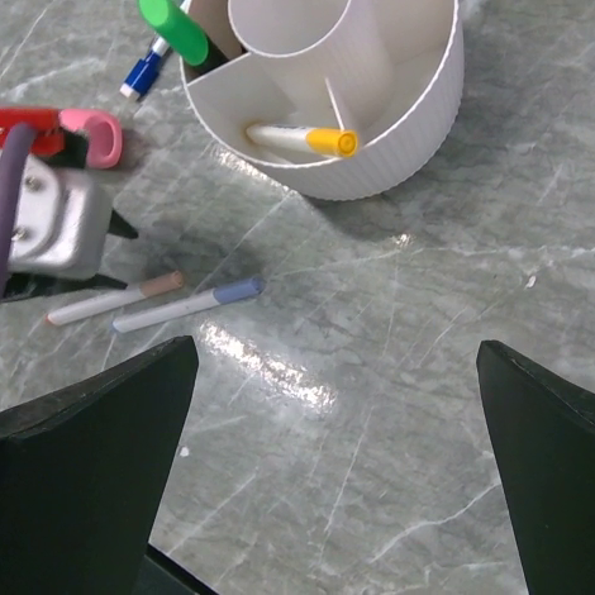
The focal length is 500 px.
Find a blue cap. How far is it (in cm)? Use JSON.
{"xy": [250, 288], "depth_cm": 34.2}
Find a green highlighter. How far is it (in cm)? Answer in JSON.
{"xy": [160, 12], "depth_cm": 22.5}
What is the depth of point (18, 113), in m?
0.180
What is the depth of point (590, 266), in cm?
29.1
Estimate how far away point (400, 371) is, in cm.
31.6
